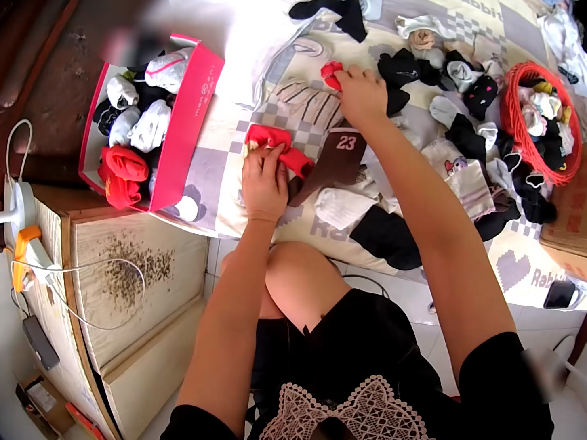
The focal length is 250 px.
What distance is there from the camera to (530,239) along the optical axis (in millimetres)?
384

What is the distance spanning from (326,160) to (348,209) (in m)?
0.092

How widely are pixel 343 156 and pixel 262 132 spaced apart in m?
0.146

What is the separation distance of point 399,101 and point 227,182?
354mm

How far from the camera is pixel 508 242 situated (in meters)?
0.394

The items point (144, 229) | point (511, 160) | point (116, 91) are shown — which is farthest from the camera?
point (144, 229)

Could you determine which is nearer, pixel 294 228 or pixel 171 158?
pixel 171 158

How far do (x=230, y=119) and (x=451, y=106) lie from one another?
1.478 feet

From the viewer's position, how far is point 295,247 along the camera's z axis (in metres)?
0.438

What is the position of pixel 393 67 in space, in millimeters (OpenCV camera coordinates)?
(187, -291, 382)

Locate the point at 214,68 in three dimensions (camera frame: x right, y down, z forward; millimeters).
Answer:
(-146, -269, 372)

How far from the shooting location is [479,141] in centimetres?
34.0

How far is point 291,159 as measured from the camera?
0.410 metres

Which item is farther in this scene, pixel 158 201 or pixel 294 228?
pixel 294 228

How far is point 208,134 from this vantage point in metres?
0.458

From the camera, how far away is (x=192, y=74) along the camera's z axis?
1.039 feet

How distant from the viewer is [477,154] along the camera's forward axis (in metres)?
0.356

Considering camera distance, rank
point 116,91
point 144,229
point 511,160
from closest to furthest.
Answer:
point 116,91
point 511,160
point 144,229

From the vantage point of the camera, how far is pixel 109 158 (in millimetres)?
320

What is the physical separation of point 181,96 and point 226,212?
23.5cm

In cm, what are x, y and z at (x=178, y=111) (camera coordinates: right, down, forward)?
(-18.2, -16.7, 33.3)

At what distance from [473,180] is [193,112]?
1.704 ft

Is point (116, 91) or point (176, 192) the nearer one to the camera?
point (116, 91)
